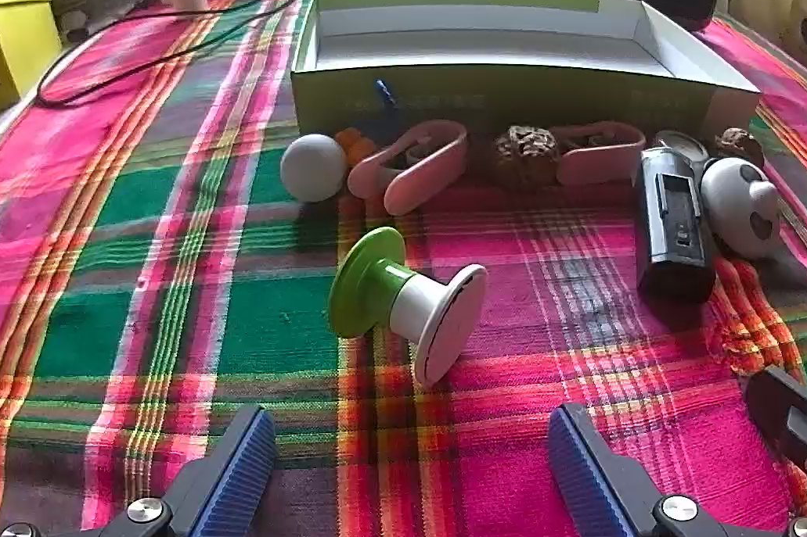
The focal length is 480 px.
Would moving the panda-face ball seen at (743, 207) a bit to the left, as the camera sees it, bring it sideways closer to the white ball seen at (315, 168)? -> Yes.
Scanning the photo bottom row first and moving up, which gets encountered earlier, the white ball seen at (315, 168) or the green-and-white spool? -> The green-and-white spool.
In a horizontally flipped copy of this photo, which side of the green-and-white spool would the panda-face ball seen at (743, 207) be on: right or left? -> Left.
